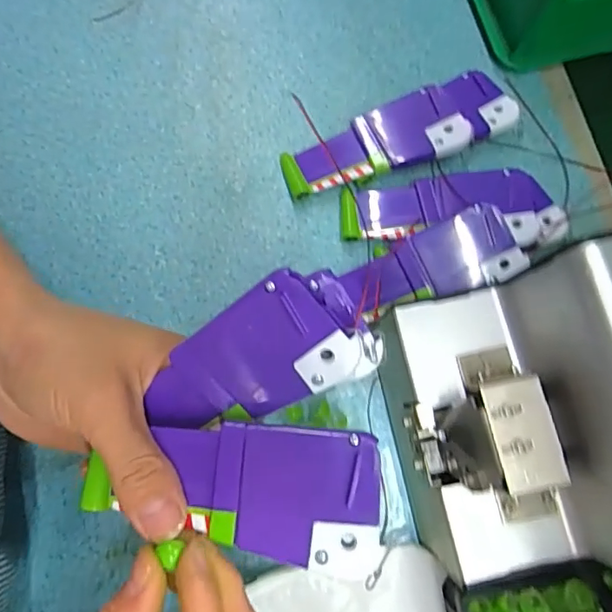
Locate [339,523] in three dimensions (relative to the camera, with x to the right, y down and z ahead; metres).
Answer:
(0.012, 0.081, 0.199)

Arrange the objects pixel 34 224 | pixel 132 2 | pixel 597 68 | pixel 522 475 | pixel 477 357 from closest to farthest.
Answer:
pixel 522 475
pixel 477 357
pixel 34 224
pixel 132 2
pixel 597 68

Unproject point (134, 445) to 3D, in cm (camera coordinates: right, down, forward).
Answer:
(-6.5, 5.2, 19.7)

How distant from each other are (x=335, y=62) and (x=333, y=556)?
320 mm

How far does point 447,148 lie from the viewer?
1.072 feet

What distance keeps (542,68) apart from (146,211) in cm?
31.4

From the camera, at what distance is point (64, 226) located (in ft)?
1.102

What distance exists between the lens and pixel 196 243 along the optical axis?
0.335 meters

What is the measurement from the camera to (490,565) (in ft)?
0.753

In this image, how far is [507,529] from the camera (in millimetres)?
235

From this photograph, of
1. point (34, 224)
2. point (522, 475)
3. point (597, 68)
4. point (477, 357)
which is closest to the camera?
point (522, 475)

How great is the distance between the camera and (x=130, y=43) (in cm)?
36.1

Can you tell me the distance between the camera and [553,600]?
0.835 ft

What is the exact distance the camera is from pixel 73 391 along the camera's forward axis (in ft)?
0.637

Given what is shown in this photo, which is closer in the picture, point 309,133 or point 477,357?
point 477,357

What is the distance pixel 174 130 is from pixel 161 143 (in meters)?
0.013

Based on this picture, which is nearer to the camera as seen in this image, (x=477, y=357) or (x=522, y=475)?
(x=522, y=475)

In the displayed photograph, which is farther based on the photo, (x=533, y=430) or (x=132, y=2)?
(x=132, y=2)

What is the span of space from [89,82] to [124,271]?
14.4 centimetres

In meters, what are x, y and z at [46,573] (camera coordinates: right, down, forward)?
(-0.144, 0.148, 0.294)

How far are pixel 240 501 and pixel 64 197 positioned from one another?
0.798 ft

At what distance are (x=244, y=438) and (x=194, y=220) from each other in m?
0.178

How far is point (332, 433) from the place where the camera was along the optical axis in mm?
206
